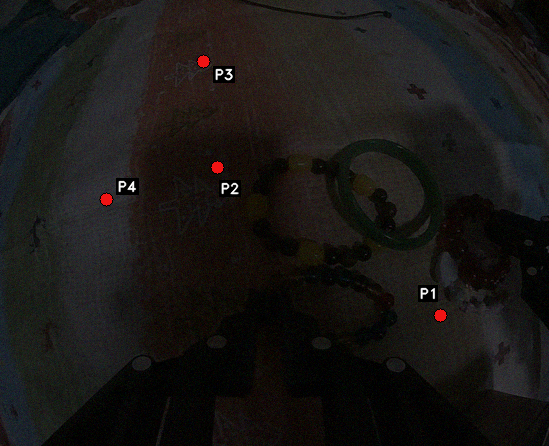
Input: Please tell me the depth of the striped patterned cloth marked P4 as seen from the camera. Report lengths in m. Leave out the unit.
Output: 0.131
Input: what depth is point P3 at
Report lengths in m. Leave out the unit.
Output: 0.173
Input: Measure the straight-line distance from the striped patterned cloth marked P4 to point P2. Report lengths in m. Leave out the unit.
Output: 0.078
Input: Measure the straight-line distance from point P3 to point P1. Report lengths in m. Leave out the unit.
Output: 0.262
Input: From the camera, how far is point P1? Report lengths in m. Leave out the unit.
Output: 0.112
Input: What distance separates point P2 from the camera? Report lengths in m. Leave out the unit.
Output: 0.139
